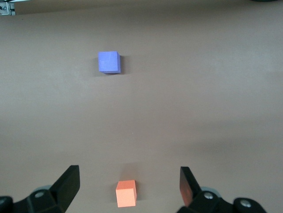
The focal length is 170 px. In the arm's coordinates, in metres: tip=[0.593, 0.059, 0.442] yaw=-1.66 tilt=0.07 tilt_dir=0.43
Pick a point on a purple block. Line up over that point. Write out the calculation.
Purple block: at (109, 61)
Spot straight below the gripper: (142, 116)
Error right in the picture ≈ -0.099 m
Error up in the picture ≈ 0.181 m
Picture right, in the arm's axes = (cos(yaw), sin(yaw)) = (cos(-1.66), sin(-1.66)) = (-0.089, -0.996)
Picture up, in the arm's axes = (-sin(yaw), cos(yaw)) = (0.996, -0.089)
Move = error right × picture right + error up × picture up = -0.099 × (-0.089, -0.996) + 0.181 × (0.996, -0.089) = (0.189, 0.082) m
Goal = tip + move = (0.593, 0.059) + (0.189, 0.082) = (0.782, 0.141) m
Length of the move = √(0.189² + 0.082²) = 0.206 m
Lined up to begin with (within 0.02 m)? 0.206 ≥ 0.02, so no
